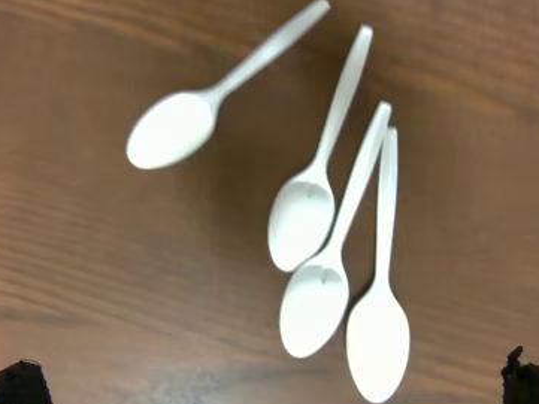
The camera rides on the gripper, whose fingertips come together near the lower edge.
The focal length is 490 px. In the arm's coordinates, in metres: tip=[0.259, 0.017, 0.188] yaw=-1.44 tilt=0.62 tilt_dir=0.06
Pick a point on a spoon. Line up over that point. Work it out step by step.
Spoon: at (302, 212)
Spot straight below the gripper: (250, 326)
Gap right in the picture ≈ 0.031 m
Gap up in the picture ≈ 0.070 m
Picture right, in the arm's axes = (cos(yaw), sin(yaw)) = (cos(-1.44), sin(-1.44)) = (0.130, -0.991)
Picture up, in the arm's axes = (-sin(yaw), cos(yaw)) = (0.991, 0.130)
Move = gap right * picture right + gap up * picture up = 0.031 * (0.130, -0.991) + 0.070 * (0.991, 0.130) = (0.073, -0.022) m
Target = tip + move = (0.259, 0.017) + (0.073, -0.022) = (0.332, -0.005) m
Length of the move = sqrt(0.073^2 + (-0.022)^2) = 0.076 m
Lined up before moving (within 0.02 m)? 0.076 >= 0.02, so no
